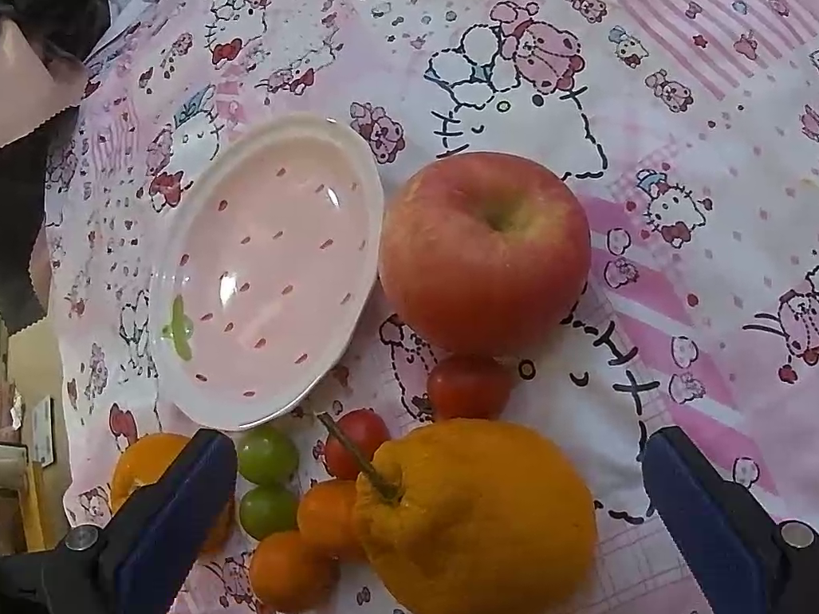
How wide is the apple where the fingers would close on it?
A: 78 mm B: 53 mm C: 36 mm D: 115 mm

A

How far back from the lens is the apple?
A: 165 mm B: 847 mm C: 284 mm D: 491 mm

A

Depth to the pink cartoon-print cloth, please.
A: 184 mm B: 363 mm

A

